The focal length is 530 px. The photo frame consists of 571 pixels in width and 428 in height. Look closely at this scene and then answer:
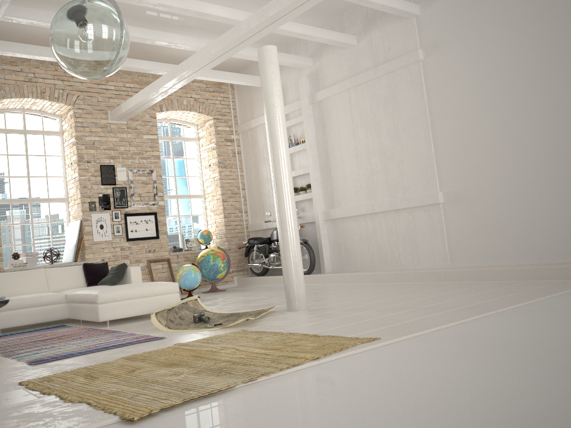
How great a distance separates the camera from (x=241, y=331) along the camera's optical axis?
4.84 m

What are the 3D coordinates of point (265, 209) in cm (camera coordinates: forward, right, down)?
(1145, -45, -9)

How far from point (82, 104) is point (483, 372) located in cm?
858

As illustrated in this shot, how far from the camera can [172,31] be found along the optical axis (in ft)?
30.3

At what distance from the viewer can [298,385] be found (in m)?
2.93

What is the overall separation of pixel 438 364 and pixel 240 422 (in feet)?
4.42

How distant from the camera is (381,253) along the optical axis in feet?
30.5

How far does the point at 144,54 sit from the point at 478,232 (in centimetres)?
676

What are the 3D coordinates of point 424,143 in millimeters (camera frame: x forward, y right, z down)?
(8617, 2136, -1098)

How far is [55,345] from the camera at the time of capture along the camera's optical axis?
16.2ft

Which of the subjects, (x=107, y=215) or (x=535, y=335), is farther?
(x=107, y=215)

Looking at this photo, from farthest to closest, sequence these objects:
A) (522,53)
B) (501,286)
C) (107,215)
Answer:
(107,215) → (522,53) → (501,286)

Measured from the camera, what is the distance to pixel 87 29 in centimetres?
297

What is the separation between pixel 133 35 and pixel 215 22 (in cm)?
198

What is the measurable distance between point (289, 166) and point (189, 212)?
5.85 metres

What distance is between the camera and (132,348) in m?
4.40

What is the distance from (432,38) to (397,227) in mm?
2975

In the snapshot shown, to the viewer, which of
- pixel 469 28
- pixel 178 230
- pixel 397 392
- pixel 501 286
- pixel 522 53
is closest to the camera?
pixel 397 392

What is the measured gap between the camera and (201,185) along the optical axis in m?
11.9

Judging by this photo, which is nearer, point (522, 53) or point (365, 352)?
point (365, 352)

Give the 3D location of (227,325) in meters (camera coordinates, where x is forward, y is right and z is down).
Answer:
(5.08, -0.56, 1.08)

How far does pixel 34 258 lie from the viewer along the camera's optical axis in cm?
880

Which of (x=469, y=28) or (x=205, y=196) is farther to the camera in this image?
(x=205, y=196)
